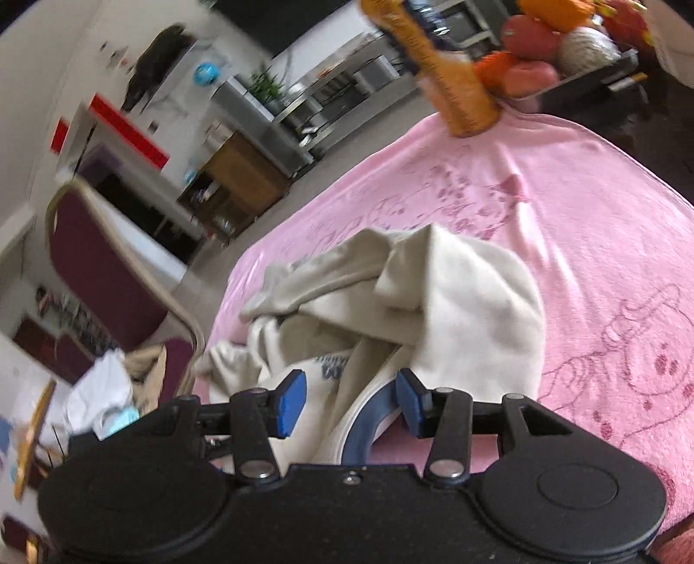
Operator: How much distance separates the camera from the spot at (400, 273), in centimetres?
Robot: Around 23.3 centimetres.
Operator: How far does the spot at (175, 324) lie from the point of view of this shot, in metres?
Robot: The camera is 0.641 metres from the spot at (175, 324).
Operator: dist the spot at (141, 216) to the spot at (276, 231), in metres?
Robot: 3.707 metres or so.
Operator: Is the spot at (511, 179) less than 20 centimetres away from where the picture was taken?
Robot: No
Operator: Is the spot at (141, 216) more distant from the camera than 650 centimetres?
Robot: No
